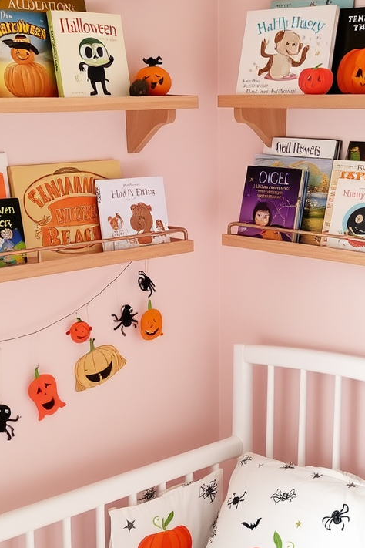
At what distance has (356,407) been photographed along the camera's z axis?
2.33 m

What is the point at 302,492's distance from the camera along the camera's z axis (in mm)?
2158

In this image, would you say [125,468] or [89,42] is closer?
[89,42]

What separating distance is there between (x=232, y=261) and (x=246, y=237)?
0.23 meters

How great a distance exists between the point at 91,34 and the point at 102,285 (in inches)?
23.3

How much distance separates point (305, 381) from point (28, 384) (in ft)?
2.17

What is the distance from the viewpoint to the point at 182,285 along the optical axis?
8.27ft

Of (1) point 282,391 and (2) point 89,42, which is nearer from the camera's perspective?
(2) point 89,42

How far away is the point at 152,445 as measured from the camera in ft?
8.21

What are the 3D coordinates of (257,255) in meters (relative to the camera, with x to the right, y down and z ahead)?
(0.20, -0.05, 2.52)

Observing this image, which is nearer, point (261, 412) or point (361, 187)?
point (361, 187)

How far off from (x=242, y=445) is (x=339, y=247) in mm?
620

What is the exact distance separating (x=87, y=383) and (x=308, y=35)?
0.95 m

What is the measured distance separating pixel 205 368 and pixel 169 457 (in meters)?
0.26

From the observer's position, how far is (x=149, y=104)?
209 cm

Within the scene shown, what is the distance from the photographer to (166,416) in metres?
2.53

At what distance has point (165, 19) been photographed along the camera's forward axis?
2.37m

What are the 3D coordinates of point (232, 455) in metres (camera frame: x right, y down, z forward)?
(0.13, 0.46, 2.44)

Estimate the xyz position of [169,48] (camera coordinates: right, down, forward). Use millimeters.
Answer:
(-33, -556, 2385)

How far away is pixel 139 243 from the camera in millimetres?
2232

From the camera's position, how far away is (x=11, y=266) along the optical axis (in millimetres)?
1942
